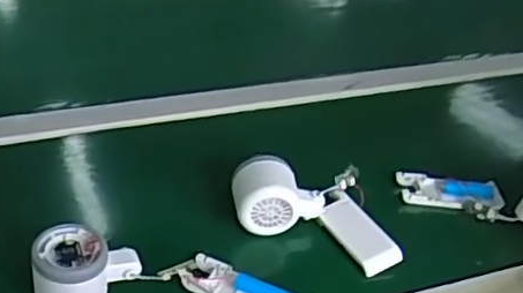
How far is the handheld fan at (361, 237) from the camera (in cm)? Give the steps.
Edge pixels: (231, 188), (403, 253)
Actual span ≈ 17.2 cm
Span in pixels = √((403 - 231)² + (253 - 188)²) = 184 px
Focal length ≈ 680 px
Distance from the camera = focal length × actual span / span in pixels = 680 × 17.2 / 184 = 63.6 cm
